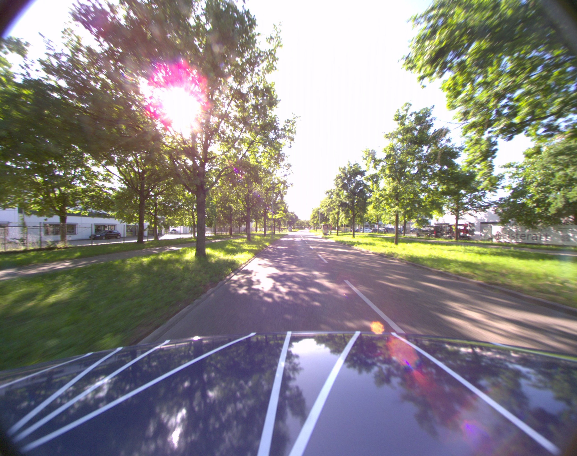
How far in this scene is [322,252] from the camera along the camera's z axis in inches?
531

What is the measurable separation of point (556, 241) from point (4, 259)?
116 ft

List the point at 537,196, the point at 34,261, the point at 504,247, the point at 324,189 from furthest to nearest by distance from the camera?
the point at 324,189 → the point at 537,196 → the point at 504,247 → the point at 34,261

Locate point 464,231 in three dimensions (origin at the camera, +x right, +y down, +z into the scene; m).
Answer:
(24.45, 0.18, 28.33)

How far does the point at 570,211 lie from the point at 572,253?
847 centimetres

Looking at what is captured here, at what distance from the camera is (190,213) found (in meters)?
30.8

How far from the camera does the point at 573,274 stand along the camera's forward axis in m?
6.27

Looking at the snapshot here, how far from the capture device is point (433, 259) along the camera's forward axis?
9.80 m

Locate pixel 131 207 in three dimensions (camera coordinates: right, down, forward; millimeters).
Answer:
(-16770, -2411, 21410)

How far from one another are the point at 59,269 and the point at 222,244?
10.9 m

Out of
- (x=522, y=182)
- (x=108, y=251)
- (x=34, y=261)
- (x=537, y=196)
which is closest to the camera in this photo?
(x=34, y=261)

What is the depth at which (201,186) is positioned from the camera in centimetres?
959

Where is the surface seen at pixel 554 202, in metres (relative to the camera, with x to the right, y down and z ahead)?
(18.94, -1.97, 14.49)

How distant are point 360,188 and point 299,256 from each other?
66.5 feet

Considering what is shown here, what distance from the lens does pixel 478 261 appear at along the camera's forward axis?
9.23m

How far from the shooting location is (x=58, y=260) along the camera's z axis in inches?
355

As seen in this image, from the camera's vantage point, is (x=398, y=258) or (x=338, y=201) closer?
(x=398, y=258)

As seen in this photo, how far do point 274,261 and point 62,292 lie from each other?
7.16 meters

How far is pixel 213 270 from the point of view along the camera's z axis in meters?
7.42

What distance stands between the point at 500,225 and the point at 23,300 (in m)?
33.5

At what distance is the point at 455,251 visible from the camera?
12.6 meters

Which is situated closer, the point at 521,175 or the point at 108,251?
the point at 108,251
